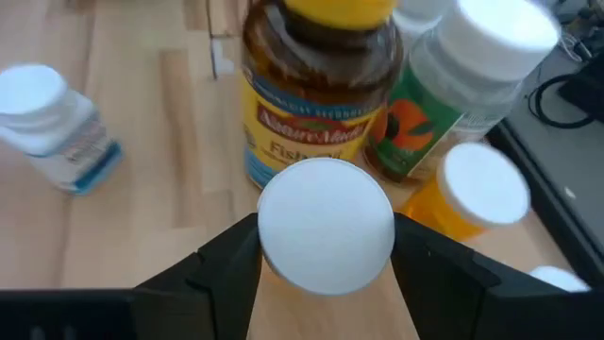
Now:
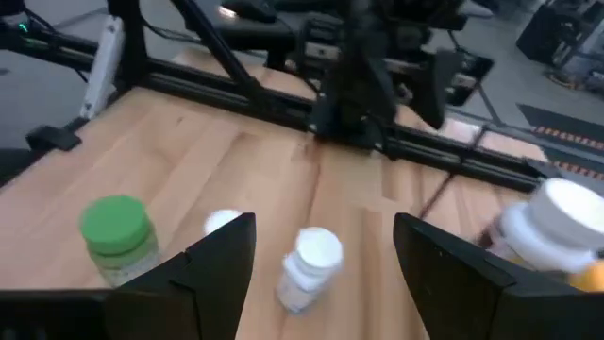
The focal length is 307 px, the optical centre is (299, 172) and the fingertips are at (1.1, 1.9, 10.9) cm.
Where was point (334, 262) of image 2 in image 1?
[52, 100]
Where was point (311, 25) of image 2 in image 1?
out of view
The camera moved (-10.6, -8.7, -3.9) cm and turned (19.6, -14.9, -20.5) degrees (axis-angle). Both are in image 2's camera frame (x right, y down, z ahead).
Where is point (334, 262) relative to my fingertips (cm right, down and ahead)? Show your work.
Same point in image 1: (52, 100)
Lens distortion: small
Without the rotation = (52, 100) rotated by (-19.6, 14.9, 20.5) degrees = (186, 153)
Shift in x = 186 - 334 = -148 px
Pixels from centre = 186 - 299 = -113 px
Depth = (focal length * move right - pixels from centre * move ahead) / shift = (307 * (-10.6) - (-113) * (-3.9)) / (-148) = (-3254.2 - 440.7) / (-148) = -3694.9 / (-148) = 25.0 cm
Right of the camera = (x - centre x) * depth / focal length = (334 - 299) * 25.0 / 307 = 2.9 cm
Down from the camera = (y - centre y) * depth / focal length = (262 - 172) * 25.0 / 307 = 7.3 cm
From the fingertips = (right, down, depth) - fingertips = (2.9, 7.3, 25.0) - (1.1, 1.9, 10.9) = (1.8, 5.4, 14.1) cm
Between the fingers? no
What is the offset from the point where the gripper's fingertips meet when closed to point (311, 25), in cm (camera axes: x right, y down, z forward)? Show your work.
Same point in image 1: out of view, so can't triangulate
Depth by eye ≈ 26.0 cm
Right of the camera = (x - centre x) * depth / focal length = (311 - 299) * 26.0 / 307 = 1.0 cm
Down from the camera = (y - centre y) * depth / focal length = (25 - 172) * 26.0 / 307 = -12.4 cm
From the fingertips = (right, down, depth) - fingertips = (1.0, -12.4, 26.0) - (1.1, 1.9, 10.9) = (-0.1, -14.3, 15.1) cm
Between the fingers? no
